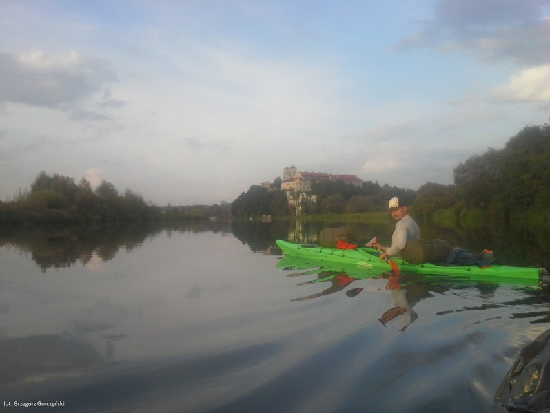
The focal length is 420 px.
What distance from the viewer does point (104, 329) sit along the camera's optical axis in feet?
17.4

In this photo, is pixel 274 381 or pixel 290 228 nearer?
pixel 274 381

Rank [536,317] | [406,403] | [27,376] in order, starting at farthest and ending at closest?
[536,317] → [27,376] → [406,403]

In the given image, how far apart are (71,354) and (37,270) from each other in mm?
7245

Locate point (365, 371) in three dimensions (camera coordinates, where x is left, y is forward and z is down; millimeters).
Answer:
(-803, 3770, 1468)

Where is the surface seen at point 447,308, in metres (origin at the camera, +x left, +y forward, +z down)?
(-2.45, 6.01, 1.45)

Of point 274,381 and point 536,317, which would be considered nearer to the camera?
point 274,381

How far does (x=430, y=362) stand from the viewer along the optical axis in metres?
3.93

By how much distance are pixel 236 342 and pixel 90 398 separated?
5.51 ft

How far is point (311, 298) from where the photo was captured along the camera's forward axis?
22.9 feet

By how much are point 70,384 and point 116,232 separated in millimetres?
31371

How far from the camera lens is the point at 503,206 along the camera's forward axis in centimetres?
4212

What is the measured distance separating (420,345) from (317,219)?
62977 millimetres

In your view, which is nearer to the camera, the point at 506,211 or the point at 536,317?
the point at 536,317

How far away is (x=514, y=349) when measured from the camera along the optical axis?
4.15 metres

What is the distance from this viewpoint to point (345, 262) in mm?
10633

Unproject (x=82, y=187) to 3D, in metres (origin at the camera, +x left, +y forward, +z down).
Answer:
(26.38, 57.88, -2.56)

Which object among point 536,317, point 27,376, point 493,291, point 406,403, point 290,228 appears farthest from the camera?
point 290,228

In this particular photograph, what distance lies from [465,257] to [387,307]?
368 cm

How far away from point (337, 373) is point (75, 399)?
217 cm

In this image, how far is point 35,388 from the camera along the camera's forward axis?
11.6 feet

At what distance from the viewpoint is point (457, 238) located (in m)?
19.4

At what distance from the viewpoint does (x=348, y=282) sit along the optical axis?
8.33 m
